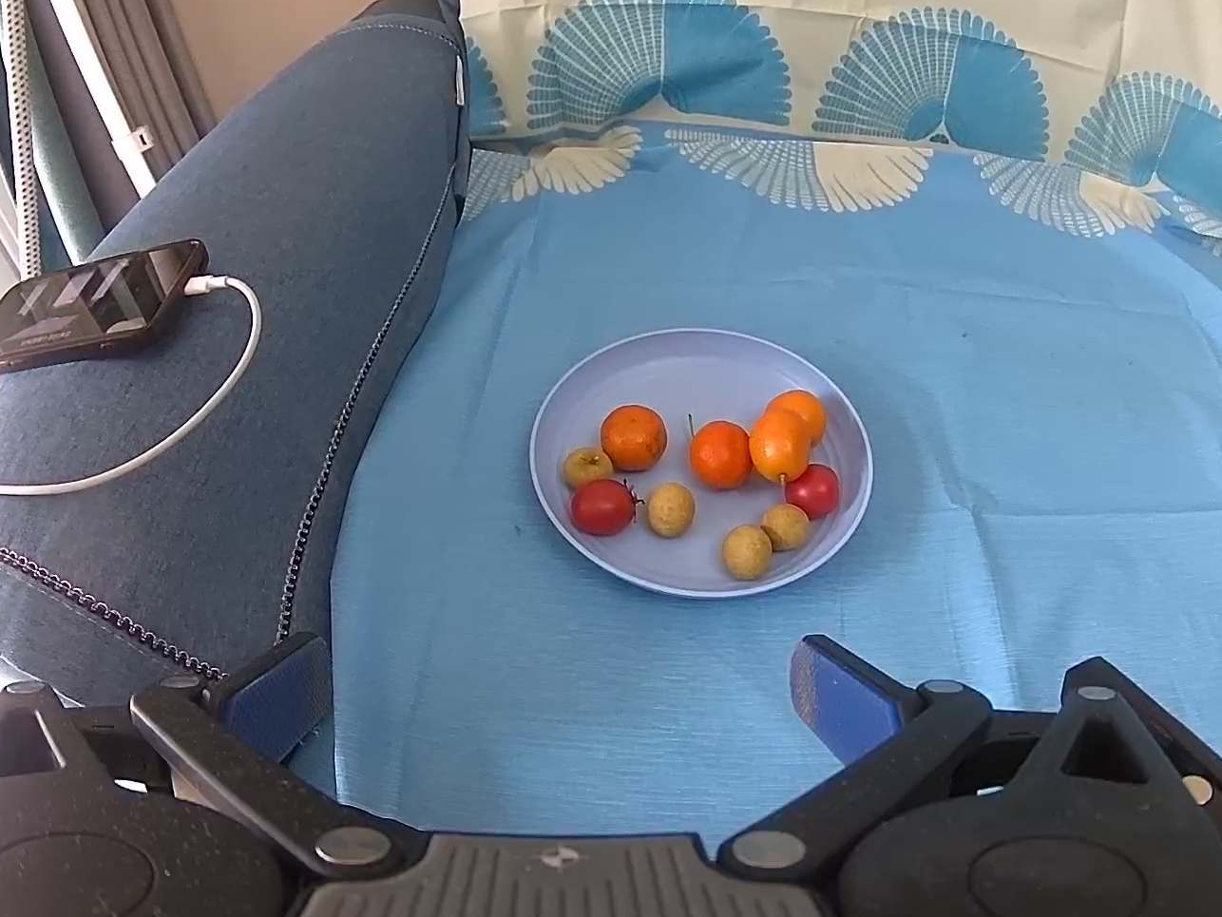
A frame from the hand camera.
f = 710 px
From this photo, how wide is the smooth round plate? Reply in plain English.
Looks like 0.197 meters.
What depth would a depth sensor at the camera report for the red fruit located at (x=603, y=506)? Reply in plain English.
The depth is 0.378 meters.
